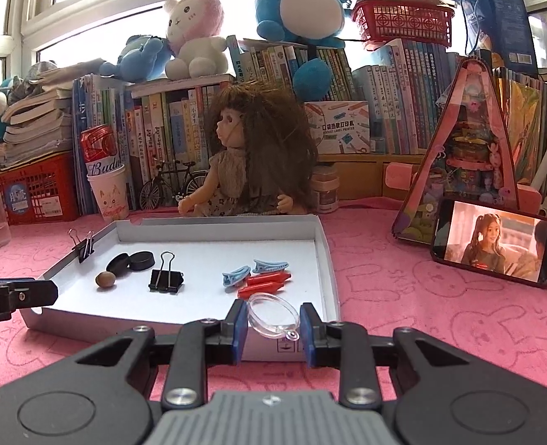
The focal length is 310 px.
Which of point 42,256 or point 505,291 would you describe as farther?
point 42,256

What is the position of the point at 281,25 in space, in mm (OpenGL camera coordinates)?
(16, 390, -522)

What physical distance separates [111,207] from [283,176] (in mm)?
334

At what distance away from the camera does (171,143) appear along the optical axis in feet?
1.951

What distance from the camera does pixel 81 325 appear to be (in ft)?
0.703

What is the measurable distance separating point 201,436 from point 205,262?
0.333 meters

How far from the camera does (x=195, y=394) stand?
0.057 m

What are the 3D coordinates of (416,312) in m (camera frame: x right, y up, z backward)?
(0.132, -0.082, -0.255)

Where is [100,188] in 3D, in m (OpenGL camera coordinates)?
(-0.321, 0.065, -0.509)

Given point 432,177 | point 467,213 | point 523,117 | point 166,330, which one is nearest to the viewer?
point 166,330

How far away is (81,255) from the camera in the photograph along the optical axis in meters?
0.338

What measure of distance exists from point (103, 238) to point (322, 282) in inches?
12.14

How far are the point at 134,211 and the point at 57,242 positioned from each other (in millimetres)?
179

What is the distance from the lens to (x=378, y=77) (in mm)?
507

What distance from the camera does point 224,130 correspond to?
464 millimetres

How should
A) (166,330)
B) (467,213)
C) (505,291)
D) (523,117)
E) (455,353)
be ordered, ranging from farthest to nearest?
(523,117), (467,213), (505,291), (166,330), (455,353)

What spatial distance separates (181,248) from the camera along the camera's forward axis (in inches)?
15.95

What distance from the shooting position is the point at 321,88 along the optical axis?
0.525 meters

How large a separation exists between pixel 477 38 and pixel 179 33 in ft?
2.169

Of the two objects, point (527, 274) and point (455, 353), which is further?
point (527, 274)

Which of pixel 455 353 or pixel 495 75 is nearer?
pixel 455 353

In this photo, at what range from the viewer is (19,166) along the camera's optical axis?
0.523 m

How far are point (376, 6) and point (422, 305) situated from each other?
0.561 meters
